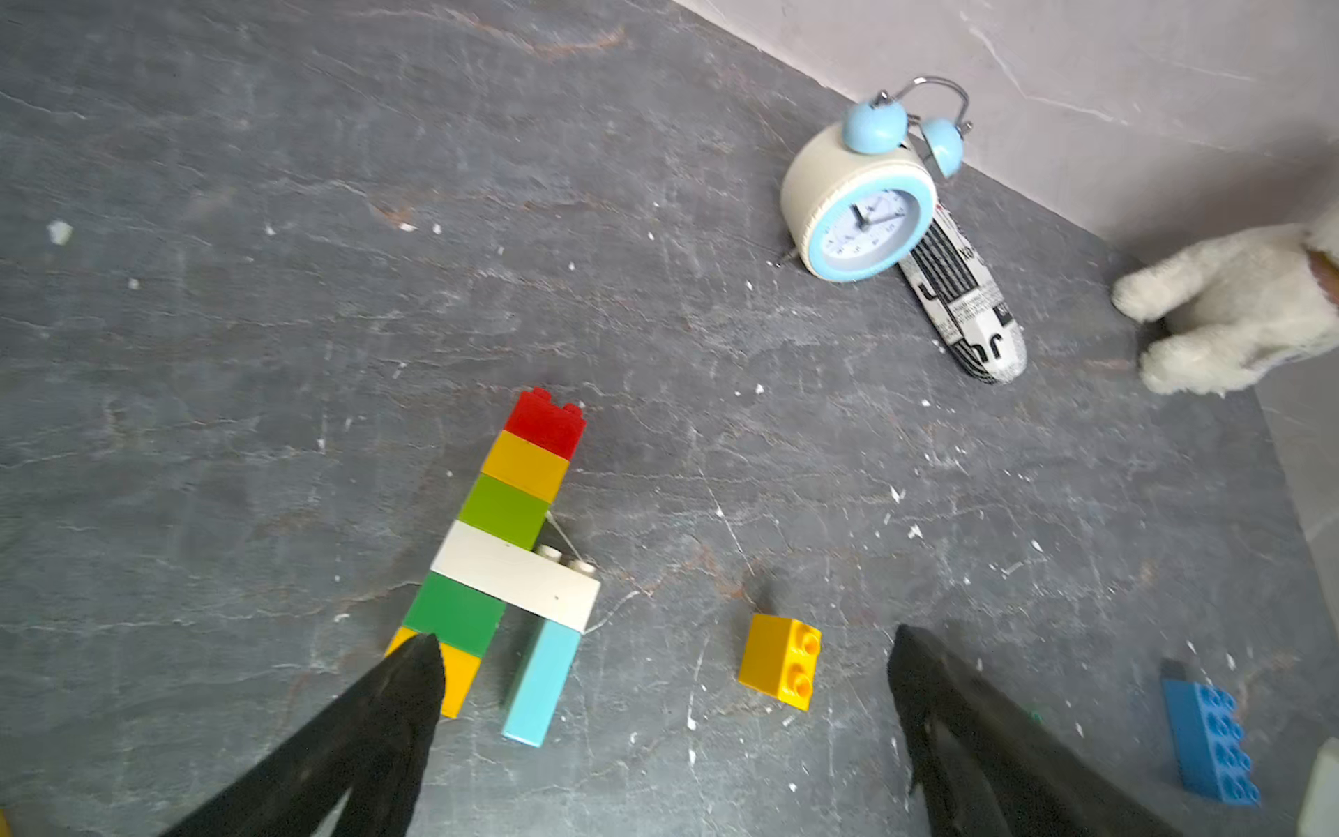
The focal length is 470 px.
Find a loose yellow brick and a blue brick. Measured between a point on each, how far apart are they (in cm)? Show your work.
Loose yellow brick: pixel (781, 660), depth ≈ 20.9 cm
Blue brick: pixel (1211, 742), depth ≈ 30.5 cm
Offset in the image plane ≈ 31.9 cm
Depth offset = 30.5 - 20.9 = 9.6 cm
Distance = √(offset in the image plane² + depth offset²) = √(31.9² + 9.6²) = 33.3 cm
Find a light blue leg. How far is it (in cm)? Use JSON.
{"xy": [544, 681], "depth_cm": 17.9}
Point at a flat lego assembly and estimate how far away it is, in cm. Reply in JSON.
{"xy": [507, 549], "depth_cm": 18.9}
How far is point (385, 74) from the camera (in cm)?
27.3
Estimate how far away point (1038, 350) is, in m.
0.406
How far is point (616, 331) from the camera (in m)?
0.272
